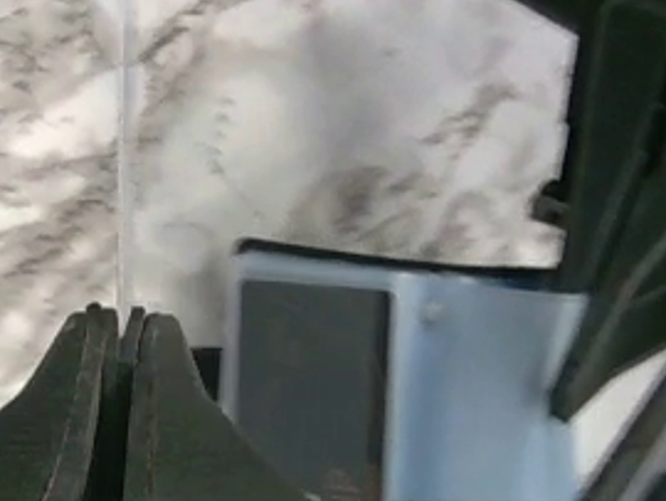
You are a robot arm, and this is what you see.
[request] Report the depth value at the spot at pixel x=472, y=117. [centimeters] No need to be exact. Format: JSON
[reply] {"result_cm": 56}
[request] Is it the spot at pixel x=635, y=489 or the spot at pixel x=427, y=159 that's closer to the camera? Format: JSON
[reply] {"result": "spot at pixel x=427, y=159"}
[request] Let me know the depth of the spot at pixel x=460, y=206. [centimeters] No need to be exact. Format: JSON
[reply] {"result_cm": 53}
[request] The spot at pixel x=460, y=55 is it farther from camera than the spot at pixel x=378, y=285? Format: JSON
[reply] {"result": true}
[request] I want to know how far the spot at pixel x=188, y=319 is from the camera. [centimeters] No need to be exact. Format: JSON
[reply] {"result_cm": 38}
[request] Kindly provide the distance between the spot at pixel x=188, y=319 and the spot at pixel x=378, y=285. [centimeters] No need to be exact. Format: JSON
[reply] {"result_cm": 9}
